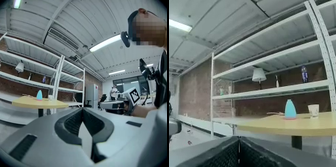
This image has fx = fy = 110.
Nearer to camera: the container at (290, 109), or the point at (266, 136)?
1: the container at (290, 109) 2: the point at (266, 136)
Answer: 1
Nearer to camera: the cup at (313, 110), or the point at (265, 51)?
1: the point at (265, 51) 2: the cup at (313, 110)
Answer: 2
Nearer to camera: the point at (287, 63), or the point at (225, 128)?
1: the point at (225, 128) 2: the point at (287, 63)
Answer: 2
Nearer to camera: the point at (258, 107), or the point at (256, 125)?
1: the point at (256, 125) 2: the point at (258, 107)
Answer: 1
